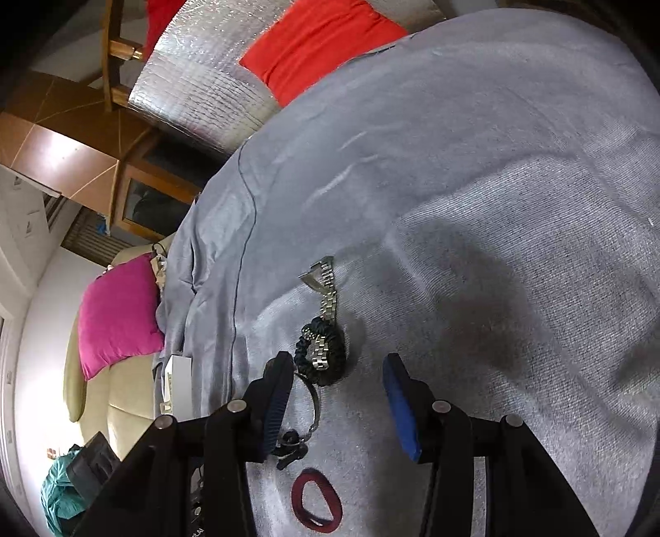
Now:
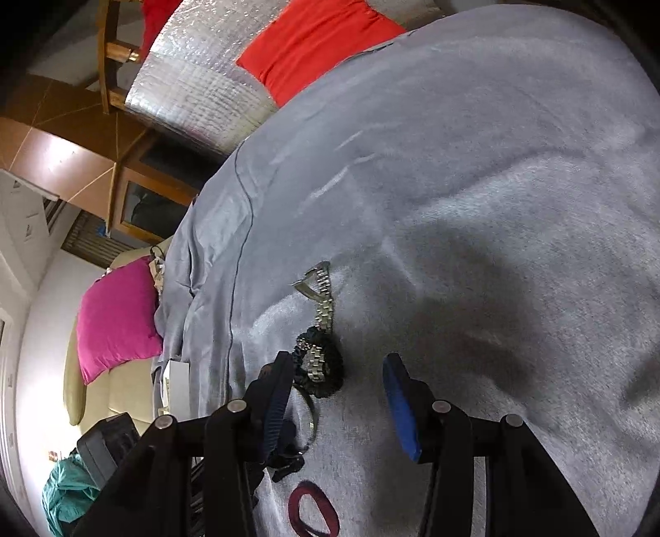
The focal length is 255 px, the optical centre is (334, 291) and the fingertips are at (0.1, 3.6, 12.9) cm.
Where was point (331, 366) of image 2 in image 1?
[334, 355]
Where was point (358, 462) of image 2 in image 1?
[362, 446]
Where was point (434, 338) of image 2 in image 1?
[433, 326]
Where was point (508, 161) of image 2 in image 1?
[503, 162]
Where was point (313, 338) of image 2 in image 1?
[317, 328]
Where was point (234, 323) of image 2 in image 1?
[237, 318]
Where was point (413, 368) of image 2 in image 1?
[413, 358]
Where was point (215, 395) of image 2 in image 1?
[218, 388]
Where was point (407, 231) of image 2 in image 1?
[407, 227]
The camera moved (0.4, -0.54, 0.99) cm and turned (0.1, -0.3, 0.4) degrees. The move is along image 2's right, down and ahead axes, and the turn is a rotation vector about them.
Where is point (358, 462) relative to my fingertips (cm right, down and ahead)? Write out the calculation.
Same point in image 1: (362, 446)
Lens distortion: too large to triangulate
Depth by eye ≈ 13.1 cm
Right of the camera ≈ 1.5 cm
Down from the camera ≈ 10.5 cm
Offset = (right, down, depth) − fingertips = (1.5, 10.5, 13.1) − (0.1, 3.6, 12.9) = (1.4, 6.9, 0.2) cm
Would closing now pinch that exact spot? no
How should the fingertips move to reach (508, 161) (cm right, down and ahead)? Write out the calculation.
Same point in image 1: (503, 162)
Lens distortion: too large to triangulate
Depth by eye ≈ 11.6 cm
Right of the camera ≈ 11.0 cm
Down from the camera ≈ -8.1 cm
Offset = (right, down, depth) − fingertips = (11.0, -8.1, 11.6) − (0.1, 3.6, 12.9) = (10.9, -11.7, -1.3) cm
Would closing now pinch that exact spot? no
